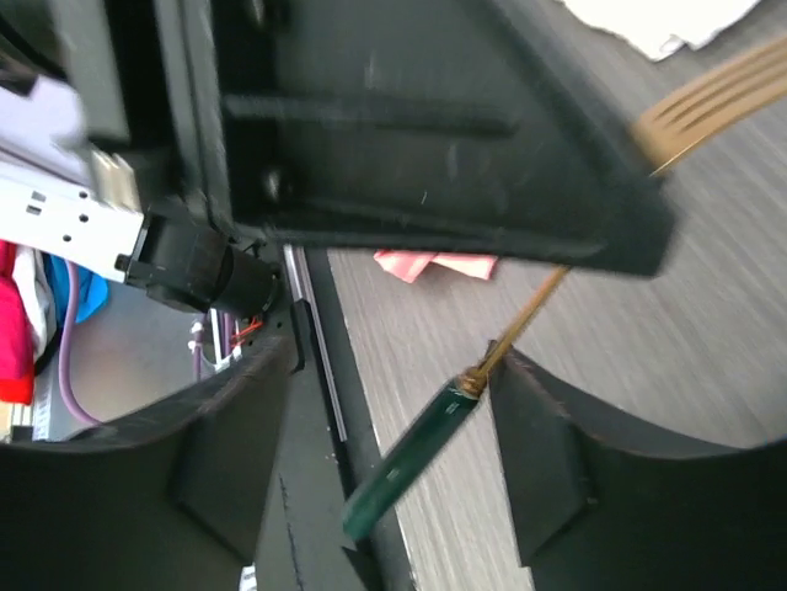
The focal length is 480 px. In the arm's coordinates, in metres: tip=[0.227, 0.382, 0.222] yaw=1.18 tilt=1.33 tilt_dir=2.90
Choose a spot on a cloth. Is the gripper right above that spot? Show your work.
Cloth: at (657, 25)
Where the gripper would land: (386, 353)
Error right in the picture ≈ 0.114 m
Error up in the picture ≈ 0.266 m
Picture right, in the arm's axes = (cos(yaw), sin(yaw)) = (cos(1.18), sin(1.18)) = (0.381, 0.925)
Picture up, in the arm's axes = (-sin(yaw), cos(yaw)) = (-0.925, 0.381)
Move = error right × picture right + error up × picture up = 0.114 × (0.381, 0.925) + 0.266 × (-0.925, 0.381) = (-0.203, 0.207) m
Goal = tip + move = (0.227, 0.382) + (-0.203, 0.207) = (0.024, 0.589) m
Distance to move = √((-0.203)² + 0.207²) = 0.290 m
Lined up (within 0.02 m)? 0.290 ≥ 0.02, so no
